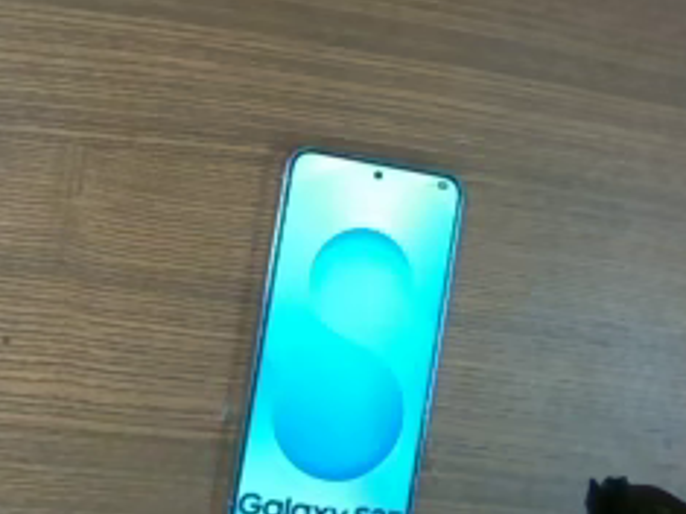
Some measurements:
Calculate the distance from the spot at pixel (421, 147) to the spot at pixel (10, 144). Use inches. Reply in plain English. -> Measured in 3D, the distance from the spot at pixel (421, 147) to the spot at pixel (10, 144) is 6.2 inches.
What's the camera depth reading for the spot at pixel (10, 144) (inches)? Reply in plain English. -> The spot at pixel (10, 144) has a depth from the camera of 12.8 inches.
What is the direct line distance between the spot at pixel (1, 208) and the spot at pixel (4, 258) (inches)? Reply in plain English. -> The spot at pixel (1, 208) and the spot at pixel (4, 258) sit about 0.7 inches from each other.
